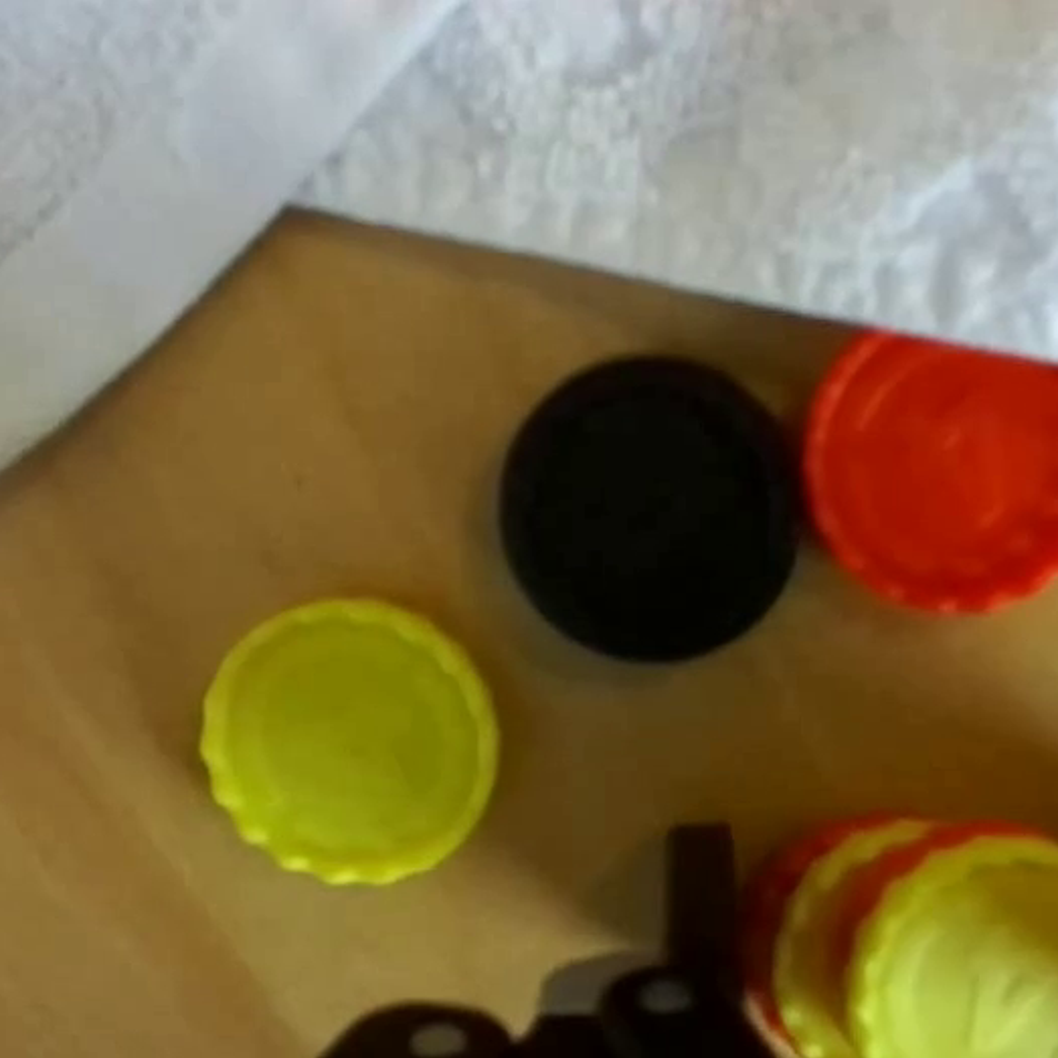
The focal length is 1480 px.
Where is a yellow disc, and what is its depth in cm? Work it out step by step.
Pixel: (350, 725)
Edges: (203, 742), (496, 742)
Span in the image = 496 − 203 = 293 px
Physical span ≈ 3.2 cm
Depth = focal length × physical span ÷ span in the image = 1480 × 3.2 ÷ 293 = 16.2 cm
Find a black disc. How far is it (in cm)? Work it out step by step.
Pixel: (646, 496)
Edges: (650, 359), (650, 660)
Span in the image = 660 − 359 = 301 px
Physical span ≈ 3.1 cm
Depth = focal length × physical span ÷ span in the image = 1480 × 3.1 ÷ 301 = 15.2 cm
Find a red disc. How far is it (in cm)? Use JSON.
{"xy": [961, 442], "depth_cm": 14.9}
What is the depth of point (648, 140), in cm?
14.1
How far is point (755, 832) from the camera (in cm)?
16.8
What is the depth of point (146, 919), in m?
0.173
